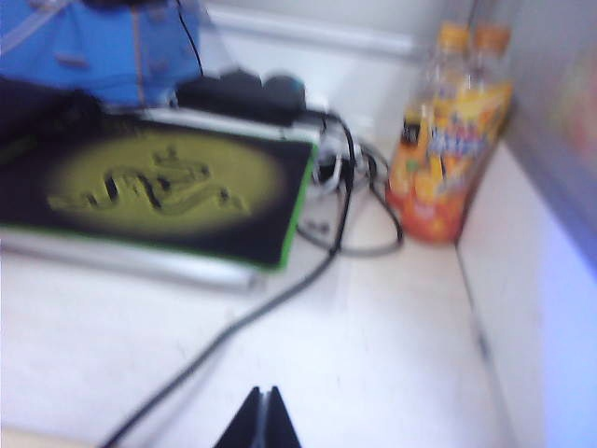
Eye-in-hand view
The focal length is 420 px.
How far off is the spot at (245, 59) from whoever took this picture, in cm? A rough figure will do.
69

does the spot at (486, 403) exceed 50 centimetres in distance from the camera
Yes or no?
No

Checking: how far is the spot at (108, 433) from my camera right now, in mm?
257

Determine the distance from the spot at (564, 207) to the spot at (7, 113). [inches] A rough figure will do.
19

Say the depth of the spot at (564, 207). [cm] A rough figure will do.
28

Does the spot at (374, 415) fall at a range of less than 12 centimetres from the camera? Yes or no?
No

